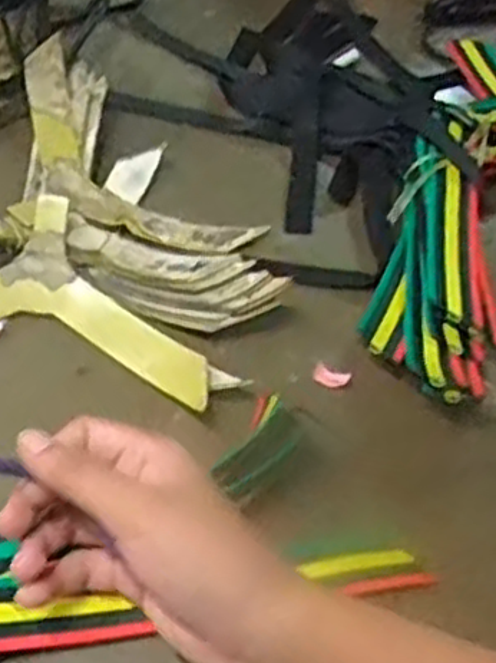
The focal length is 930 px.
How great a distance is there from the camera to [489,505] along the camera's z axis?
1.521 ft

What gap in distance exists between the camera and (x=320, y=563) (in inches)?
16.85

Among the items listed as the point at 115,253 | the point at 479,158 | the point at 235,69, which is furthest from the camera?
the point at 235,69

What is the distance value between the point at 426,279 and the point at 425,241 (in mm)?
32

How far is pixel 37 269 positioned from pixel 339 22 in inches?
14.57

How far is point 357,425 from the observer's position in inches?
18.96

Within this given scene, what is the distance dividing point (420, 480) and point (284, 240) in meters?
0.192

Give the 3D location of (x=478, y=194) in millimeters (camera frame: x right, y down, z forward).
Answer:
(145, -86, 605)

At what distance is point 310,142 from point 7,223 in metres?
0.233

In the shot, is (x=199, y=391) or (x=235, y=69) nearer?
(x=199, y=391)

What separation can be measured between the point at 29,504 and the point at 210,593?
0.266ft

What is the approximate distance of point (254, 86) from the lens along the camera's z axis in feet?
2.198

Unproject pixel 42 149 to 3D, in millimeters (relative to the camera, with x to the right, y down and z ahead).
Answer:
(-128, -112, 577)

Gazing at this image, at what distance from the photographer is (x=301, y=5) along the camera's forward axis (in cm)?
78.7

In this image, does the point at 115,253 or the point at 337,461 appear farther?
the point at 115,253

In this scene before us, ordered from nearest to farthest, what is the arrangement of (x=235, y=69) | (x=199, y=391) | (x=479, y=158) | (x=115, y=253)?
(x=199, y=391) → (x=115, y=253) → (x=479, y=158) → (x=235, y=69)

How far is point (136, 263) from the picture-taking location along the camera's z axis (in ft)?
1.716

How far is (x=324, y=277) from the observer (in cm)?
55.7

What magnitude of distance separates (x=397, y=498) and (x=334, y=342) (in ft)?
0.323

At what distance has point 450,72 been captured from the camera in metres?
0.751

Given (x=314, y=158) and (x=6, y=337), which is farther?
(x=314, y=158)

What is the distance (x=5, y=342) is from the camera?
1.612 ft

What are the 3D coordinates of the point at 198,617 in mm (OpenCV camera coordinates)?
(-18, 102, 325)
